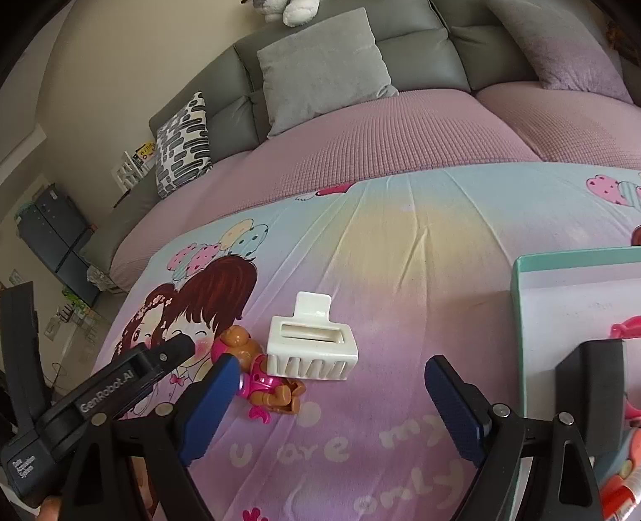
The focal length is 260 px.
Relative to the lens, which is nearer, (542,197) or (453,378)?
(453,378)

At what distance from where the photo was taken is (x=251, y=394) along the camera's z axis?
144 millimetres

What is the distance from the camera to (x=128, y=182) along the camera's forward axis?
4.866 ft

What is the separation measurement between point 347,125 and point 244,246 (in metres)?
0.357

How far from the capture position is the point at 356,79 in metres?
0.572

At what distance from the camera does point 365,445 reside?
114 mm

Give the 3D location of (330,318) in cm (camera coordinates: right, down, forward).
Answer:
(0.7, 4.2, 18.3)

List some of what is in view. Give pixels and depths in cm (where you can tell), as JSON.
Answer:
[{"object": "black box", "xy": [593, 386]}, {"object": "teal-rimmed tray", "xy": [522, 324], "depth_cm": 9.1}, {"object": "pink band", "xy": [635, 328]}, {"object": "glue tube", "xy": [635, 479]}, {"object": "purple cover", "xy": [409, 131], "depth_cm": 36.9}]

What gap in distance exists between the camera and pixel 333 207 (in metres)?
0.284

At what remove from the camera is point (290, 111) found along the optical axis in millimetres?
659

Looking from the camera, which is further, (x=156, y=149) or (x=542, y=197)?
(x=156, y=149)

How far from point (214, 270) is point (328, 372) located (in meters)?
0.218

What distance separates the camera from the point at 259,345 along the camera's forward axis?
0.185 meters

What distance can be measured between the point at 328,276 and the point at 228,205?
366 millimetres

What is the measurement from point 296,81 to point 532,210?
2.335ft

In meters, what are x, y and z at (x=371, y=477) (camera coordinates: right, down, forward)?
(0.027, 0.115, 0.099)

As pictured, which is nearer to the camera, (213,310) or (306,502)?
(306,502)

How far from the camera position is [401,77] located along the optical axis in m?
0.600
